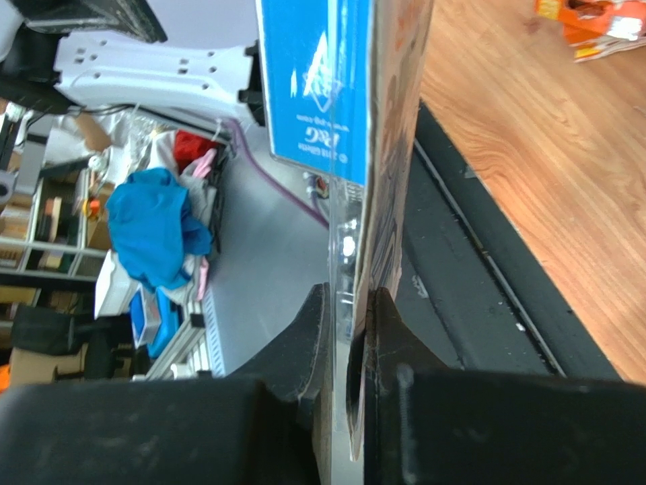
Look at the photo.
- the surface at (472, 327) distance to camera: 35.8 cm
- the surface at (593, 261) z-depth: 29.2 cm
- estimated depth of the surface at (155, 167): 80.7 cm
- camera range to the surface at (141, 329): 288.4 cm
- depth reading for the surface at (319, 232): 55.7 cm
